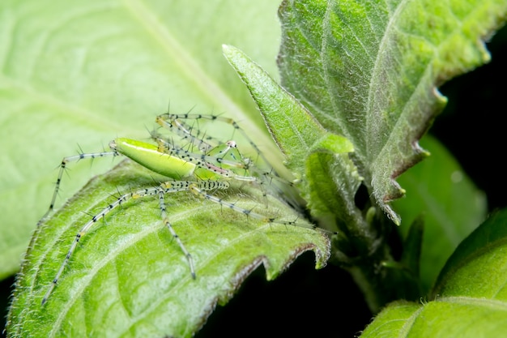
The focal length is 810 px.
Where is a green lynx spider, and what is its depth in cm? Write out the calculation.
Position in the image: (185, 164)
Edges: (53, 196), (267, 162)
Size in the image = √((267 − 53)² + (196 − 162)²) = 217 px
Actual size ≈ 2.8 cm
Distance from the camera = focal length × actual size ÷ size in the image = 810 × 2.8 ÷ 217 = 10.5 cm
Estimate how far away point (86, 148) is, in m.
0.12
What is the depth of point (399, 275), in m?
0.10
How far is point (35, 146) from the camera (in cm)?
11.9
